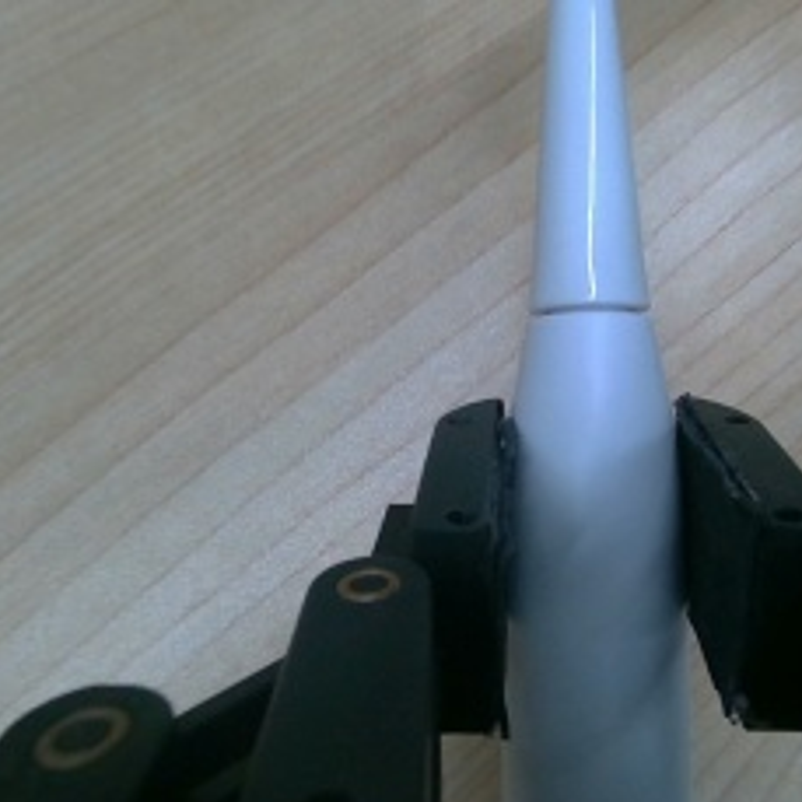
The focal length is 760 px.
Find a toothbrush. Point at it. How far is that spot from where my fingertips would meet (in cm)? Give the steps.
Where the fingertips would meet: at (576, 471), depth ≈ 11.4 cm
Toothbrush: at (597, 779), depth ≈ 8.6 cm
Forward = object depth − fingertip depth = 8.6 − 11.4 = -2.8 cm
Right of the fingertips ≈ 0.0 cm
Down from the fingertips ≈ 3.3 cm
Straight-line distance = √(forward² + right² + down²) = √((-2.8)² + 0.0² + 3.3²) = 4.3 cm
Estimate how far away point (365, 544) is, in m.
0.128
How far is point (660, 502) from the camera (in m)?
0.092
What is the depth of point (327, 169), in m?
0.138
